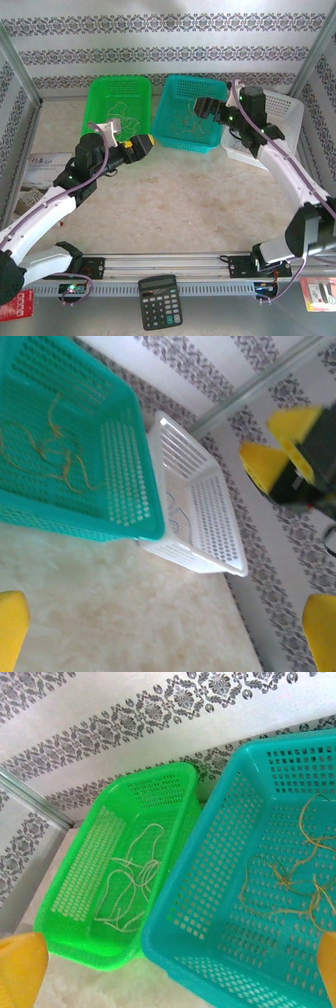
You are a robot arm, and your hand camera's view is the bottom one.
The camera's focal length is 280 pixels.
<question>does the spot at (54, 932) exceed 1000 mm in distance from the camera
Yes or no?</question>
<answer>No</answer>
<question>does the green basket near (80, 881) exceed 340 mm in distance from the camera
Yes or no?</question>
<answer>Yes</answer>
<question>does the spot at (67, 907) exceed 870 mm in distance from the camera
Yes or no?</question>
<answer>No</answer>
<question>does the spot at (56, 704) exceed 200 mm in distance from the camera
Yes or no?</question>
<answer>Yes</answer>
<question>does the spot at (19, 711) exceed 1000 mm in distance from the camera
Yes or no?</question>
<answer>No</answer>
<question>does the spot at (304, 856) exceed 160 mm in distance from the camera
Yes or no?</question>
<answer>Yes</answer>
